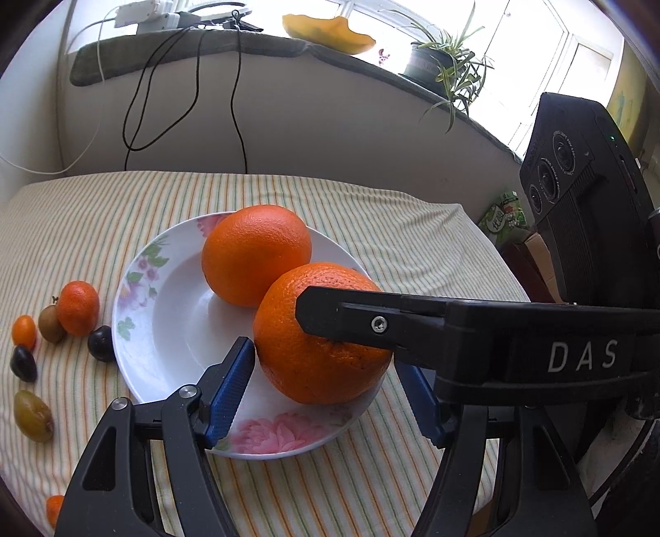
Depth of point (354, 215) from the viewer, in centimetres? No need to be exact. It's about 31 centimetres away.
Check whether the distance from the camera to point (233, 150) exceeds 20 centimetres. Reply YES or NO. YES
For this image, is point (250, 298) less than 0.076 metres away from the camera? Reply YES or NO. NO
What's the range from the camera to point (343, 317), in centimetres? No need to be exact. Approximately 8 centimetres.
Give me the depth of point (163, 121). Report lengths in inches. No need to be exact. 12 inches.
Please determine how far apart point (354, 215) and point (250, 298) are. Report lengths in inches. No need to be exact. Straight line: 8 inches.
